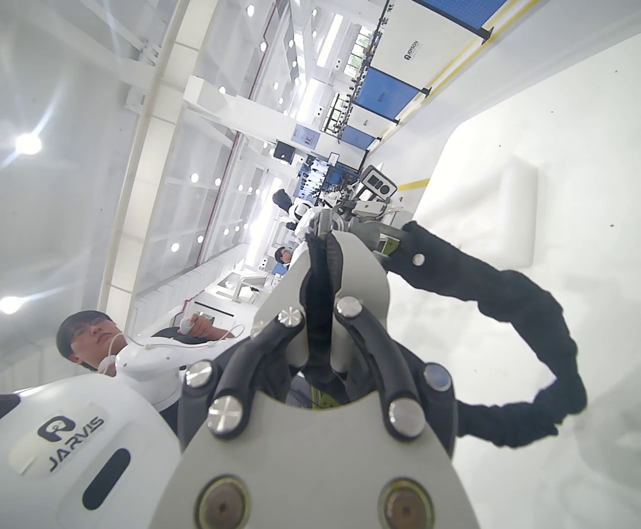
distance from camera to the surface at (x=168, y=150)?
A. 850 cm
B. 401 cm
C. 1804 cm
-> B.
Is it more than 540 cm from the camera to the surface at (x=494, y=51)?
A. Yes
B. No
-> B.
What is the depth value of the surface at (x=472, y=446)?
A. 47 cm
B. 28 cm
-> B.
Judging from the image, how far is the surface at (x=168, y=150) from the surface at (x=406, y=146)?
A. 230 cm
B. 401 cm
-> B.
